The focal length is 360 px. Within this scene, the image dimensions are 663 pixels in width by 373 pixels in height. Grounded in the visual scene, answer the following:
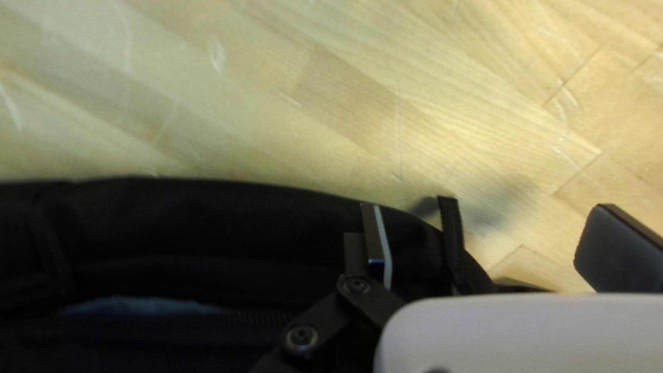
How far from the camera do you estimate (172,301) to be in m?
0.163

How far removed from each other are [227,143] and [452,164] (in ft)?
0.347

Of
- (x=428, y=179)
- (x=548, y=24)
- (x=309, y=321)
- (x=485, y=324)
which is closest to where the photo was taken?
(x=485, y=324)

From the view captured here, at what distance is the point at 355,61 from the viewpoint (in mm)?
148

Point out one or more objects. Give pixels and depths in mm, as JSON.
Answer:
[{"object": "thin strap", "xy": [451, 228], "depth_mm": 173}, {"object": "backpack", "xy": [206, 221], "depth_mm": 168}]

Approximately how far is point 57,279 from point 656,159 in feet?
0.879

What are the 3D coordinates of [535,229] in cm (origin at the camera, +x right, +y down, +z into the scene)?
(10.4, 1.9, 18.4)

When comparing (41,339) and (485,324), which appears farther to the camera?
(41,339)

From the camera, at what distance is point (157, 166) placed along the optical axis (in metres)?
0.183

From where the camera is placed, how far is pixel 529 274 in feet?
0.658

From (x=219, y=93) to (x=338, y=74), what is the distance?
0.175 ft

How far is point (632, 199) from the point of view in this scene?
17.1 cm

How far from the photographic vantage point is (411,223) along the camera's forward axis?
0.559ft

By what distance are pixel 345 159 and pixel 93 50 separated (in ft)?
0.387

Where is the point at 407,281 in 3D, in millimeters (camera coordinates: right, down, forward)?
(36, 41, 168)

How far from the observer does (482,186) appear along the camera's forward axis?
173 mm

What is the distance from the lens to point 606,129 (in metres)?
0.154

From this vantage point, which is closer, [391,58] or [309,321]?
[309,321]
